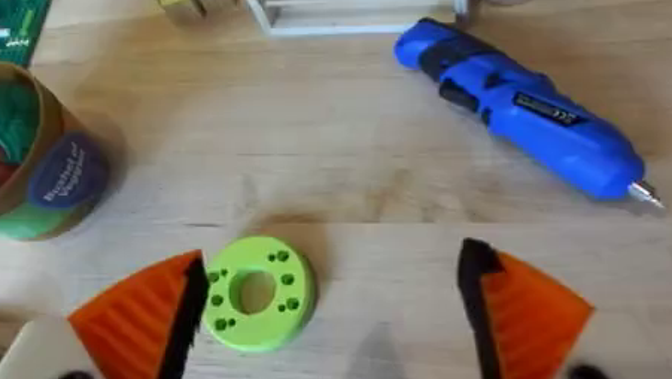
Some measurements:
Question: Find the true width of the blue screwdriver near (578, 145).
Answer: 4.9 centimeters

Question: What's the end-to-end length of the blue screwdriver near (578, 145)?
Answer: 22.3 centimeters

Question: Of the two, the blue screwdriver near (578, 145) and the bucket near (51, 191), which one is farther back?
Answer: the bucket

